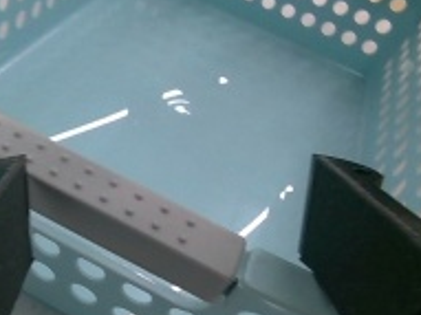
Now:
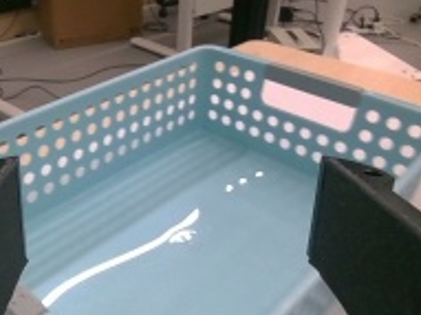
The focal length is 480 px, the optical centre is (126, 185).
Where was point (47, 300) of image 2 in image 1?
out of view
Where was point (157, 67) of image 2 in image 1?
out of view
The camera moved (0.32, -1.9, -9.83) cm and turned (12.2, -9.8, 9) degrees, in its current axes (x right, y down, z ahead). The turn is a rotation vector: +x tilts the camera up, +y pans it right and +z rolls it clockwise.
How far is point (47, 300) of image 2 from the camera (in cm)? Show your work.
In image 1: out of view, so can't triangulate
Depth: about 29.7 cm
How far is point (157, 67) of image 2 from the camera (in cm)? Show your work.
In image 1: out of view, so can't triangulate
Depth: about 39.0 cm
